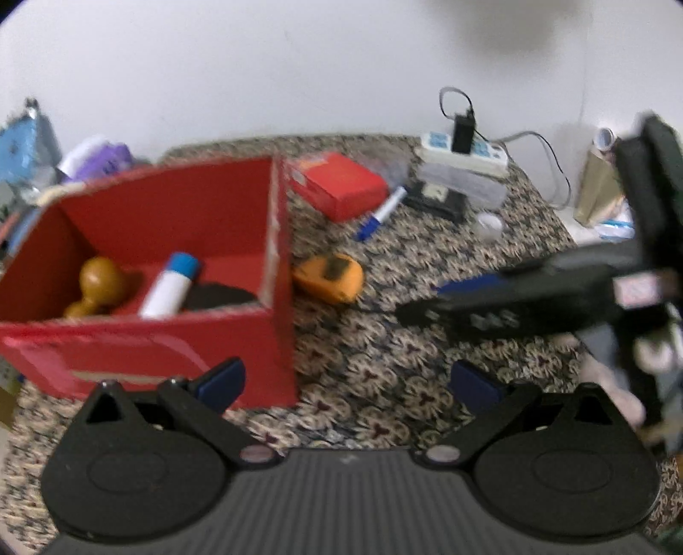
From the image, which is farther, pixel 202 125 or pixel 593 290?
pixel 202 125

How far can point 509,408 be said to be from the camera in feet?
0.243

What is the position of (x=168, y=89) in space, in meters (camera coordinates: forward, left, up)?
(0.503, 0.397, 0.420)

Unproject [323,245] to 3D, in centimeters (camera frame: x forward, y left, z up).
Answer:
(38.0, 3.5, 4.7)

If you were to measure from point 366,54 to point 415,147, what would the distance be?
220mm

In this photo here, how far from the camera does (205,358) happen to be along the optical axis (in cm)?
17.3

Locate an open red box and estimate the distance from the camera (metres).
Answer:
[170,239], 0.322 metres

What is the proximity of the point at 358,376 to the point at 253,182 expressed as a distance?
0.208 meters

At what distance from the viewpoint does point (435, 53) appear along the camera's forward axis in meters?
0.503

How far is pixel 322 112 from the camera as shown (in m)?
0.596

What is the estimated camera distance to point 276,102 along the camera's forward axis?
0.569 meters

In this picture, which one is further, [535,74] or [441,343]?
[535,74]

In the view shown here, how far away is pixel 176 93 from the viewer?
1.688 feet

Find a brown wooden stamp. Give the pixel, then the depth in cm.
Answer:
[100, 284], 26.2 cm

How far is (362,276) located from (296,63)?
1.575 ft

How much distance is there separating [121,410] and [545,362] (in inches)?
13.27

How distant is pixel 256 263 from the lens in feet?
1.158

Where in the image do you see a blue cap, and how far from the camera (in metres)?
(185, 264), 0.316 metres

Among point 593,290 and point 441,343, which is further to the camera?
point 441,343

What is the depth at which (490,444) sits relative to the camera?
6.4cm
